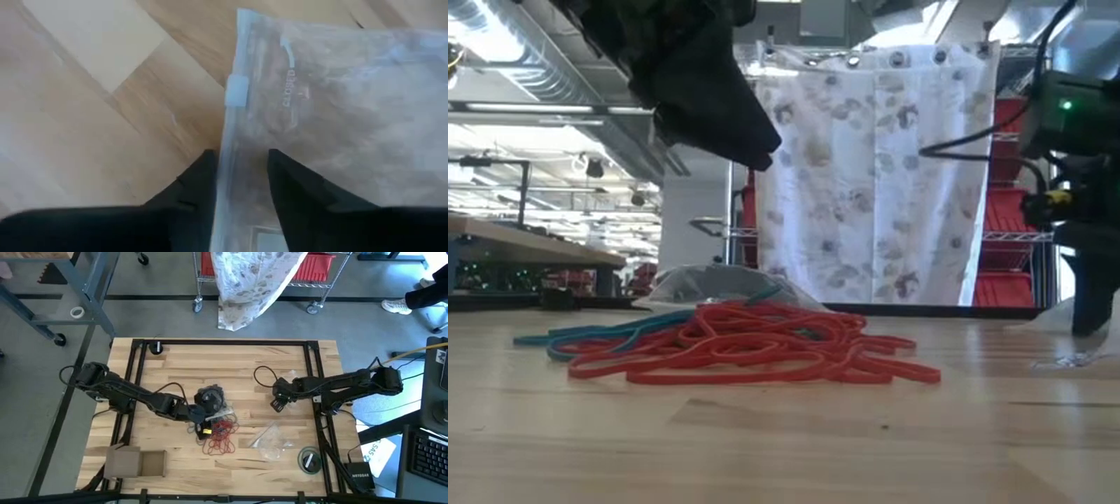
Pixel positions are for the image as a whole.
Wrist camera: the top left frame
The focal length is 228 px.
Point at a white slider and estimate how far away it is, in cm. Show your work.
Position in the image: (237, 90)
Edge pixels: (235, 106), (238, 75)
Apparent size = √((238 − 235)² + (106 − 75)²) = 31 px
Physical size ≈ 1.4 cm
Depth = focal length × physical size / apparent size = 228 × 1.4 / 31 = 10.3 cm
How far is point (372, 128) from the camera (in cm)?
10.7
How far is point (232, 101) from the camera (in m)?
0.103
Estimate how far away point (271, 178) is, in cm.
9.9
